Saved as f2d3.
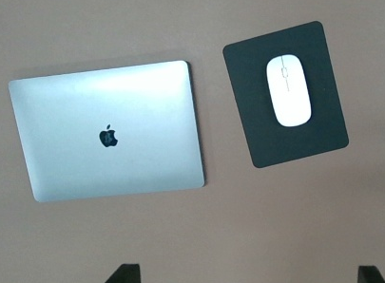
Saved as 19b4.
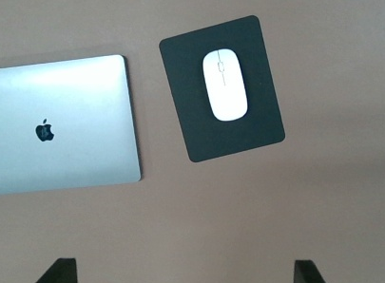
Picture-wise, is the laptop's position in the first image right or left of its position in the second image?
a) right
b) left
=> a)
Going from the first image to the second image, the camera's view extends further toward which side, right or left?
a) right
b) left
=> a)
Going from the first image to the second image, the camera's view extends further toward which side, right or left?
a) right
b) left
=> a)
